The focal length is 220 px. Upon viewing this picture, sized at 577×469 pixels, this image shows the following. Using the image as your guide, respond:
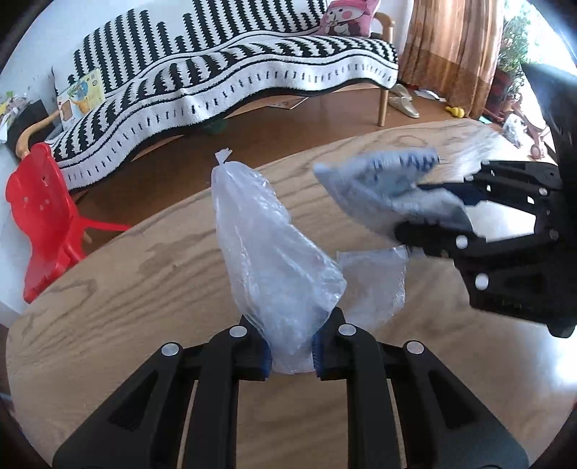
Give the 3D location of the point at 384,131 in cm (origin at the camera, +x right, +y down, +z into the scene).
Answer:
(12.9, -14.0, 25.6)

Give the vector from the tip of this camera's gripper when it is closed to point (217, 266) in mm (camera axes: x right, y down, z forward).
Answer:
(-55, -10, 35)

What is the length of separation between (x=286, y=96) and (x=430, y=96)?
65.11 inches

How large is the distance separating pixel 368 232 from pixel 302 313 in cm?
11.2

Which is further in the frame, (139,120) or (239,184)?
(139,120)

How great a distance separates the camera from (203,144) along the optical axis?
3.523ft

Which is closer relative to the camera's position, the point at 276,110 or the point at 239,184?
the point at 239,184

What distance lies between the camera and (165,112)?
524mm

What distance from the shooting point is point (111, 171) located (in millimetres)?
554

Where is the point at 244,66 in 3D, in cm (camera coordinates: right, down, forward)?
(-14.2, -52.9, 53.9)

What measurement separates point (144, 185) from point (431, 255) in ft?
3.956

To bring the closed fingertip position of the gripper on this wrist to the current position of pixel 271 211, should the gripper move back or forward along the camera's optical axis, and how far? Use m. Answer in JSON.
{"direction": "back", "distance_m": 0.032}

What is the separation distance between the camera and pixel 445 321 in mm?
127

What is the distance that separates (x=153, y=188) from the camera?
921 mm

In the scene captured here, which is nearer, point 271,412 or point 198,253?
point 271,412

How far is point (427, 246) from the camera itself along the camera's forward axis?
108 millimetres

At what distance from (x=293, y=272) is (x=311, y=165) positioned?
158 mm

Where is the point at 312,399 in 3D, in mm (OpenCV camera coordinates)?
(14, 102, 110)

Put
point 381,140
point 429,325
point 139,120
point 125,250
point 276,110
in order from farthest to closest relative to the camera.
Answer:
point 276,110 → point 139,120 → point 381,140 → point 125,250 → point 429,325

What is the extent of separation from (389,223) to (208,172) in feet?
3.193

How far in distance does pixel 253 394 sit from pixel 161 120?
0.724 m

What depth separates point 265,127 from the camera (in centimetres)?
110.8

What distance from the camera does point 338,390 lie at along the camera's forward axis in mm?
112

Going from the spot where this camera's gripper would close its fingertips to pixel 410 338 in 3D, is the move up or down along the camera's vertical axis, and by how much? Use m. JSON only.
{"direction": "down", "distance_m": 0.037}

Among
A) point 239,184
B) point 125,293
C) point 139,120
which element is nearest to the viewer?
point 239,184

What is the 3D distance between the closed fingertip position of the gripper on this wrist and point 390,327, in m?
0.075

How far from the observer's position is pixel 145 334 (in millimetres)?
135
